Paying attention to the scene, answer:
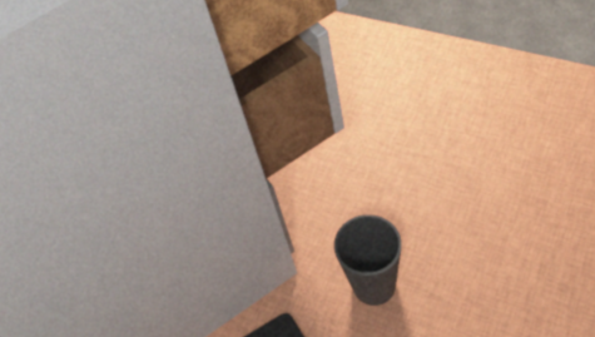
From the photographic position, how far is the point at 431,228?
3.058 ft

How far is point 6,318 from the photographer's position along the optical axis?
661 millimetres

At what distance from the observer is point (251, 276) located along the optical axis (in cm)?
86.4

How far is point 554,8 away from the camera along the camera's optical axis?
7.712ft

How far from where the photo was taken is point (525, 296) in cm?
86.8

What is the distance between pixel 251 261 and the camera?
842mm

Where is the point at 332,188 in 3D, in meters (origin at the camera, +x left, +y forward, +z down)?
(-0.046, 0.985, 0.026)

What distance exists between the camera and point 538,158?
964 mm

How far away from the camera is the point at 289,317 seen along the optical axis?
2.910 ft

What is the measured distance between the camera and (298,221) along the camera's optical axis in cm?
96.6
